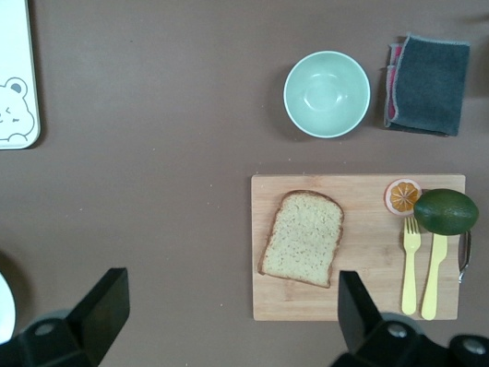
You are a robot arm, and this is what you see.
What lateral correction lines the TCP up with the blue bowl at x=327, y=92, in centimeters? Answer in JSON. Count left as positive.
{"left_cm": -11.4}
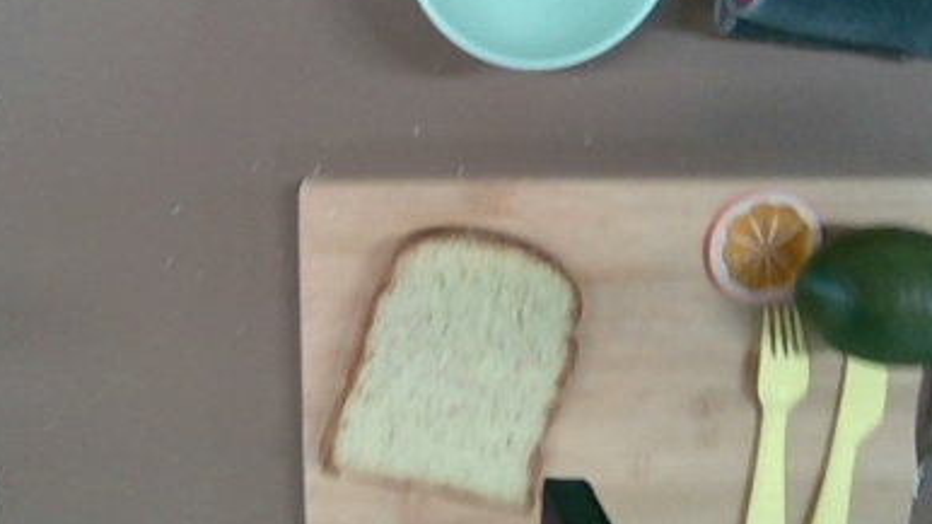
What lateral correction lines the TCP up with the yellow fork at x=781, y=351, in centimeters? Answer in JSON. Positive means left.
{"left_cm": -24.1}
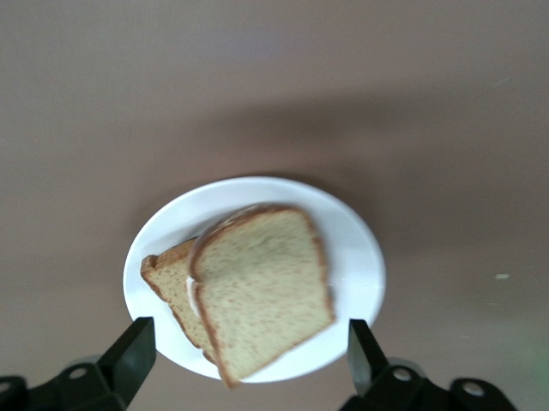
What lateral correction lines the TCP up with the plate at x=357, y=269, in centimeters? Answer in JSON. Count left as positive.
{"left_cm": -8.3}
